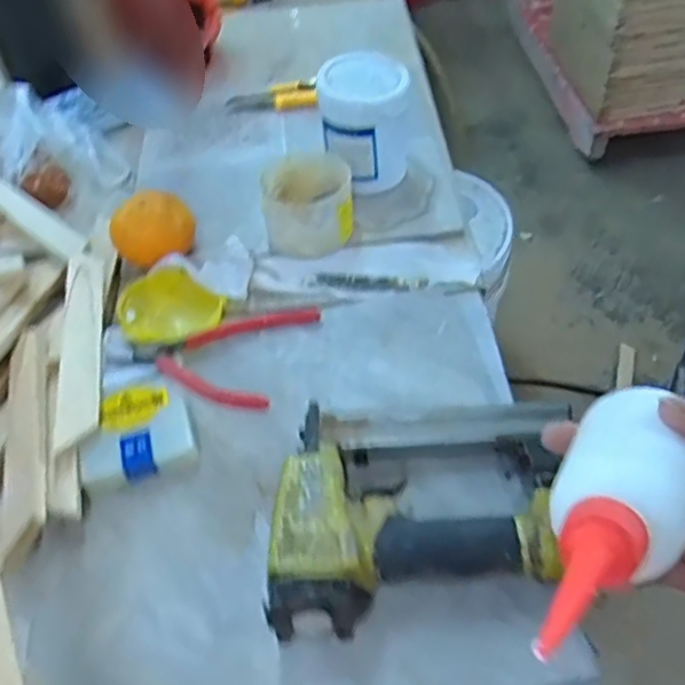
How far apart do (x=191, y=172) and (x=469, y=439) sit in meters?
0.417

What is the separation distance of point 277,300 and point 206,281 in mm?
61

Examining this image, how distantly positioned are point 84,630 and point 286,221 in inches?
12.93

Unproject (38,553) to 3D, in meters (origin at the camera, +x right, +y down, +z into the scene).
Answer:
(-0.184, 0.128, 0.417)

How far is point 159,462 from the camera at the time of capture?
439 mm

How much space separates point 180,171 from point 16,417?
1.070 feet

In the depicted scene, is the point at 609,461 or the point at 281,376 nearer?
the point at 609,461

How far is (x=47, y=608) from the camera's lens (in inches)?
15.55

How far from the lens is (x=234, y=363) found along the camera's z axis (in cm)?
50.8

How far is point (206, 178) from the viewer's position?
68.5 cm

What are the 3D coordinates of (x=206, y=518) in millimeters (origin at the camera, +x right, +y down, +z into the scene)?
(-86, 111, 434)

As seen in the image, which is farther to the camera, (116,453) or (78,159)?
(78,159)

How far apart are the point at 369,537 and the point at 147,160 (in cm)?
48.6

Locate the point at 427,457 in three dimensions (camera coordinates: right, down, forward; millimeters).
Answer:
(55, 74, 444)

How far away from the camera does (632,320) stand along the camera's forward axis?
138.5 centimetres

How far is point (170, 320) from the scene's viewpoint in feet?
1.834

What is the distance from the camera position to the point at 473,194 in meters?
1.117

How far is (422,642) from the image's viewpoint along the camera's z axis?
14.47 inches

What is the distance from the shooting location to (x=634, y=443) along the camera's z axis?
0.274m

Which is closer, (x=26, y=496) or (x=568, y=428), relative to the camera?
(x=568, y=428)

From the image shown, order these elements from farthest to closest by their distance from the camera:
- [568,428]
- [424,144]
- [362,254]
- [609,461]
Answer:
[424,144] > [362,254] > [568,428] > [609,461]

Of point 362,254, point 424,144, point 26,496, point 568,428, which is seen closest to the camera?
point 568,428

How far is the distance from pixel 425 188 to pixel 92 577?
42.5 centimetres
